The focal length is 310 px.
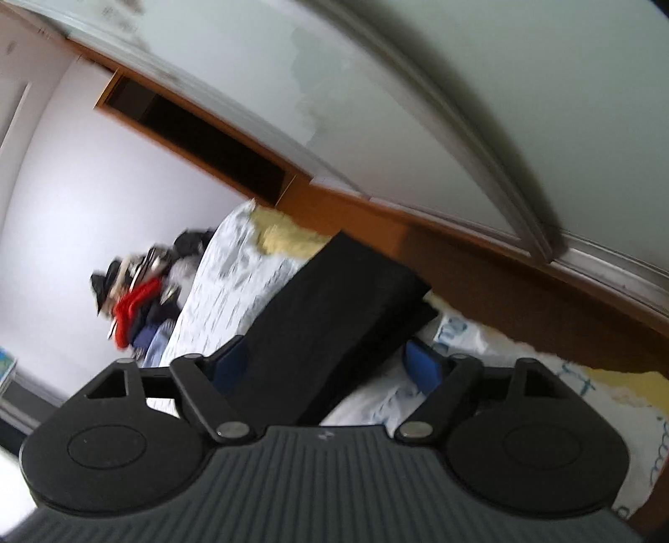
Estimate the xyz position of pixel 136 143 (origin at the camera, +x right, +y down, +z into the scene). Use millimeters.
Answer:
(-1755, -1140, 2288)

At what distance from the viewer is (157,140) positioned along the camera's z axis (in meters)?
2.333

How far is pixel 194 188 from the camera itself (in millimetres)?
2615

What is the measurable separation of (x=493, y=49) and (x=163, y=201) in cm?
289.6

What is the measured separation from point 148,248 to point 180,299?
2.496ft

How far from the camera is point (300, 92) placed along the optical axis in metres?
0.532

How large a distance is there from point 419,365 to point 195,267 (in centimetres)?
255.0

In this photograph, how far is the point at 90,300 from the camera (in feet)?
8.079

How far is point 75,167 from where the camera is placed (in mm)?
2099

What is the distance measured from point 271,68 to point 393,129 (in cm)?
25.5

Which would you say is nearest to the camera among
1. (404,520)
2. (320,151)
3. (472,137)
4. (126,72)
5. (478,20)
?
(404,520)

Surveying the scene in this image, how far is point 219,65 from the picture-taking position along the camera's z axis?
59.2 centimetres

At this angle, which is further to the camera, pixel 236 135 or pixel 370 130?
pixel 236 135

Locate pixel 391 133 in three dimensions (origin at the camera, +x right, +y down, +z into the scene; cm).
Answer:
(10.9, -23.4, 49.8)

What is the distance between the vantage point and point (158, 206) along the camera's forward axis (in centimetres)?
252.9

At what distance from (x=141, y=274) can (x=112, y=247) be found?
23.19 inches

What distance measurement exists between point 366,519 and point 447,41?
1.141ft

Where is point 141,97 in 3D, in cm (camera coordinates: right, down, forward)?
(-184.0, -168.3, 231.5)

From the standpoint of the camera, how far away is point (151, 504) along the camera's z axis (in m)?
0.033

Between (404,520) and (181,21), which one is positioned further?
(181,21)

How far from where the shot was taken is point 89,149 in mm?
2113

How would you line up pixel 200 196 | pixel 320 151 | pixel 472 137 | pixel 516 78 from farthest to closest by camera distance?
pixel 200 196
pixel 320 151
pixel 472 137
pixel 516 78

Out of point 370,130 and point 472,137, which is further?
point 370,130
